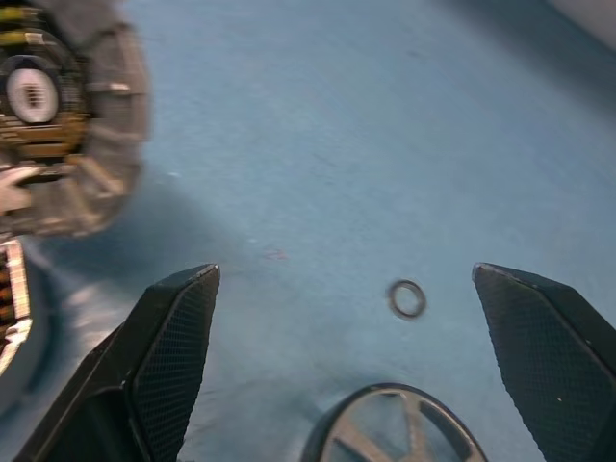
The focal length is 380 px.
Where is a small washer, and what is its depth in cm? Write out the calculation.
Pixel: (406, 297)
Edges: (393, 282), (418, 316)
Size in the image = √((418 - 393)² + (316 - 282)²) = 42 px
Real size ≈ 2.5 cm
Depth = focal length · real size / size in the image = 380 · 2.5 / 42 = 22.6 cm
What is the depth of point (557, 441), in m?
0.072
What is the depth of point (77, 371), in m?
0.063
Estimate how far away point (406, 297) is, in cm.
23.0
